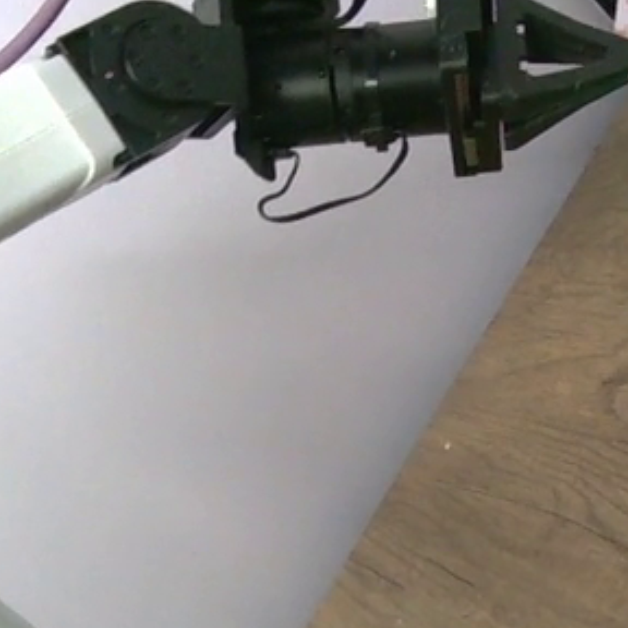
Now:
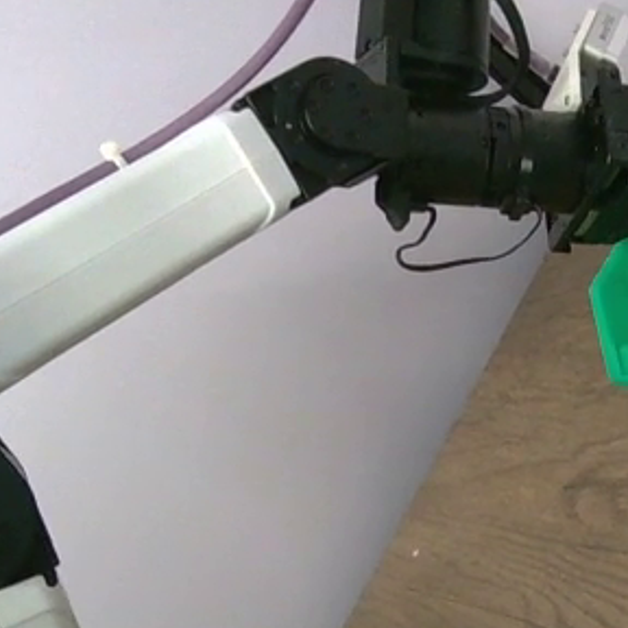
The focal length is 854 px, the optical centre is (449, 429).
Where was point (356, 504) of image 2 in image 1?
[390, 397]
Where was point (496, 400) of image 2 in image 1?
[537, 295]
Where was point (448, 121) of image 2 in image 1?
moved
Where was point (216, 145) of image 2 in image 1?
moved
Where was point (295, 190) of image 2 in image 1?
moved
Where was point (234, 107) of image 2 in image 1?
moved
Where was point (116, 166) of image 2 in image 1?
moved
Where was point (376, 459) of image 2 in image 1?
[411, 351]
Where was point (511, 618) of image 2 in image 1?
[540, 511]
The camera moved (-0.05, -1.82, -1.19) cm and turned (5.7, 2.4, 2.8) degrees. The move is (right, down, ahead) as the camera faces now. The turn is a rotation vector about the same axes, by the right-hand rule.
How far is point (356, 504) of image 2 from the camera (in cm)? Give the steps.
Match in image 1: (390, 397)
Lens distortion: small
Without the rotation = (390, 397) rotated by (-5.7, -2.4, -2.8) degrees = (354, 486)
Parallax in y = 486 - 504 = -18 px
Pixels from centre = 486 - 429 = 57 px
Depth = (focal length * move down - pixels from centre * move ahead) / parallax = (854 * (-1.82) - 57 * (-1.19)) / (-18) = (-1554.28 - (-67.83)) / (-18) = -1486.45 / (-18) = 82.6 cm
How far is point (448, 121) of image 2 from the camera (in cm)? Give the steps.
Match in image 1: it moved, so can't triangulate
Depth by eye ~ 44.6 cm
